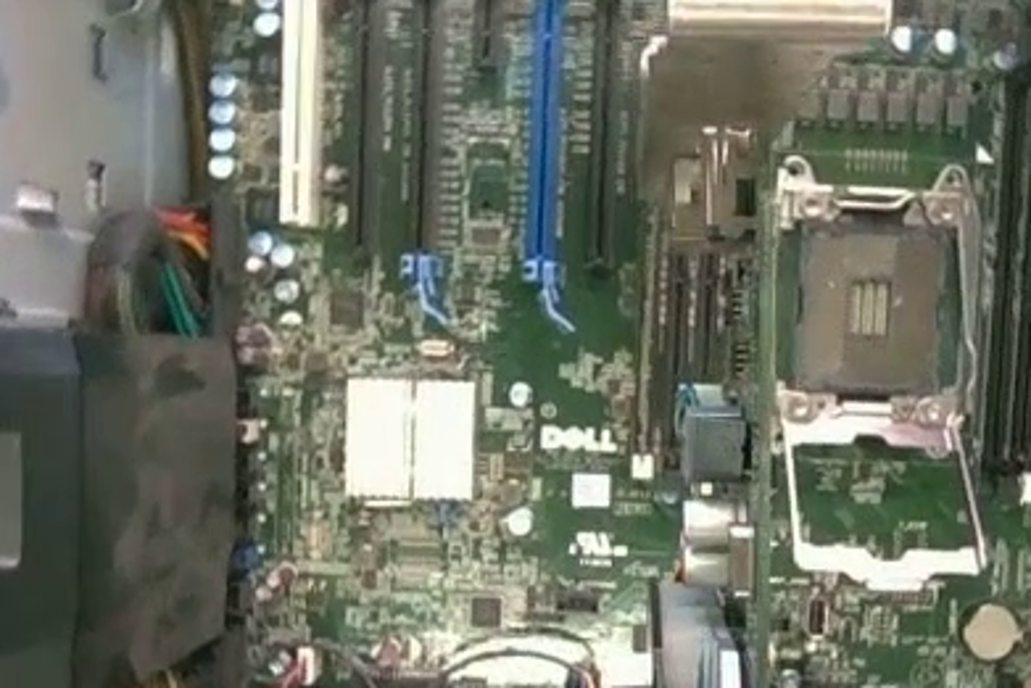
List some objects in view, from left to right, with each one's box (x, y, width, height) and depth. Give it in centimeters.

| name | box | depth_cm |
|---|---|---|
| black memory slot | [678, 253, 26, 132] | 36.2 |
| black memory slot | [693, 253, 32, 129] | 36.2 |
| black memory slot | [984, 82, 47, 390] | 36.7 |

